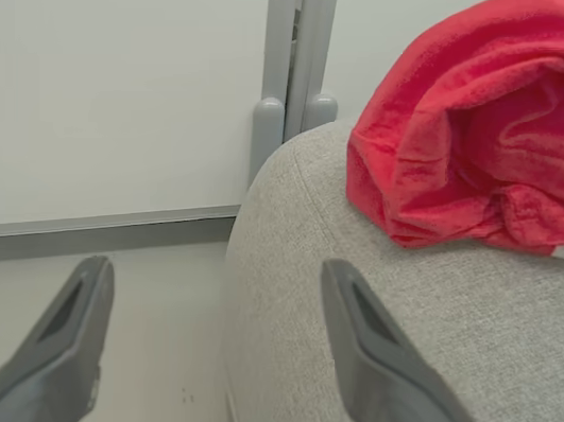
(1) I'm checking: the spot at pixel [378, 150] further than 600 mm from the camera? Yes or no?
Solution: No.
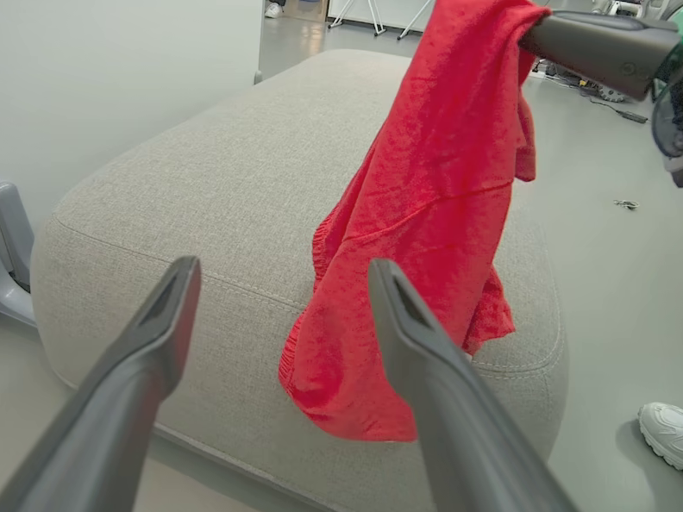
(2) I'm checking: the spot at pixel [239, 60] further than 3000 mm from the camera? Yes or no?
Solution: No.
